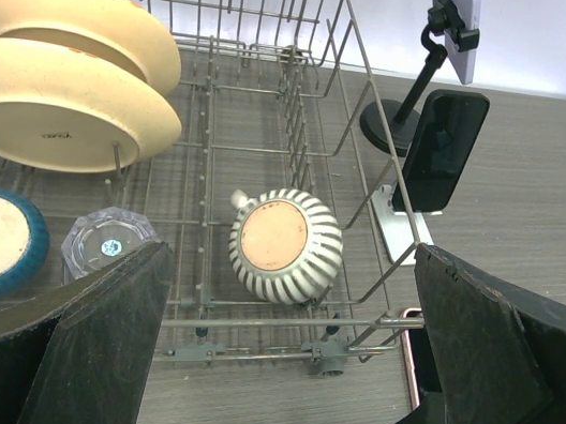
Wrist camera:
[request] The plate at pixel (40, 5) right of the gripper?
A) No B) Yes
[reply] A
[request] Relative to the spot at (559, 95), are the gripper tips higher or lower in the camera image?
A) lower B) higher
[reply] A
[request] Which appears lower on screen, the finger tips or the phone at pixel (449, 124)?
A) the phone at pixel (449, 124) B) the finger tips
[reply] B
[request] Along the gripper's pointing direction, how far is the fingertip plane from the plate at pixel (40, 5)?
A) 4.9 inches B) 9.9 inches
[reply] B
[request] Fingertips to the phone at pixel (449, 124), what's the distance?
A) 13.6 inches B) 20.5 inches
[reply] A
